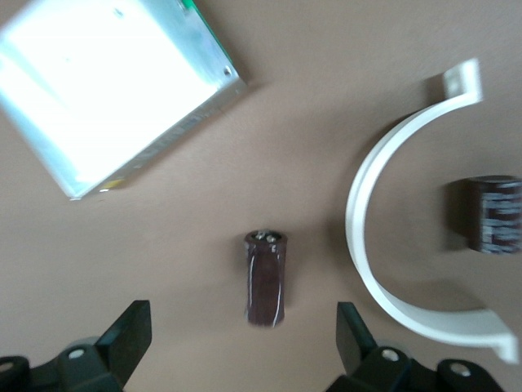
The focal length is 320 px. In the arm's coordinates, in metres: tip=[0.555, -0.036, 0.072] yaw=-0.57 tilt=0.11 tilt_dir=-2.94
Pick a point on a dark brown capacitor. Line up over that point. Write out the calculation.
Dark brown capacitor: at (267, 278)
Where the gripper would land: (254, 278)
Error right in the picture ≈ 0.008 m
Error up in the picture ≈ 0.000 m
Picture right, in the arm's axes = (cos(yaw), sin(yaw)) = (cos(-0.57), sin(-0.57)) = (0.842, -0.540)
Picture up, in the arm's axes = (-sin(yaw), cos(yaw)) = (0.540, 0.842)
Move = error right · picture right + error up · picture up = 0.008 · (0.842, -0.540) + 0.000 · (0.540, 0.842) = (0.007, -0.004) m
Target = tip + move = (0.555, -0.036) + (0.007, -0.004) = (0.562, -0.040) m
Length of the move = √(0.007² + (-0.004)²) = 0.008 m
Already lined up (within 0.02 m)? 0.008 < 0.02, so yes
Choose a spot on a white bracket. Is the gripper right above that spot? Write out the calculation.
White bracket: at (356, 222)
Where the gripper would land: (254, 278)
Error right in the picture ≈ 0.067 m
Error up in the picture ≈ 0.040 m
Picture right, in the arm's axes = (cos(yaw), sin(yaw)) = (cos(-0.57), sin(-0.57)) = (0.842, -0.540)
Picture up, in the arm's axes = (-sin(yaw), cos(yaw)) = (0.540, 0.842)
Move = error right · picture right + error up · picture up = 0.067 · (0.842, -0.540) + 0.040 · (0.540, 0.842) = (0.078, -0.003) m
Target = tip + move = (0.555, -0.036) + (0.078, -0.003) = (0.633, -0.039) m
Length of the move = √(0.078² + (-0.003)²) = 0.078 m
Lined up (within 0.02 m)? 0.078 ≥ 0.02, so no
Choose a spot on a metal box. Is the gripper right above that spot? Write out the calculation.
Metal box: at (107, 91)
Where the gripper would land: (254, 278)
Error right in the picture ≈ -0.083 m
Error up in the picture ≈ 0.122 m
Picture right, in the arm's axes = (cos(yaw), sin(yaw)) = (cos(-0.57), sin(-0.57)) = (0.842, -0.540)
Picture up, in the arm's axes = (-sin(yaw), cos(yaw)) = (0.540, 0.842)
Move = error right · picture right + error up · picture up = -0.083 · (0.842, -0.540) + 0.122 · (0.540, 0.842) = (-0.004, 0.148) m
Target = tip + move = (0.555, -0.036) + (-0.004, 0.148) = (0.551, 0.112) m
Length of the move = √((-0.004)² + 0.148²) = 0.148 m
Lined up (within 0.02 m)? 0.148 ≥ 0.02, so no
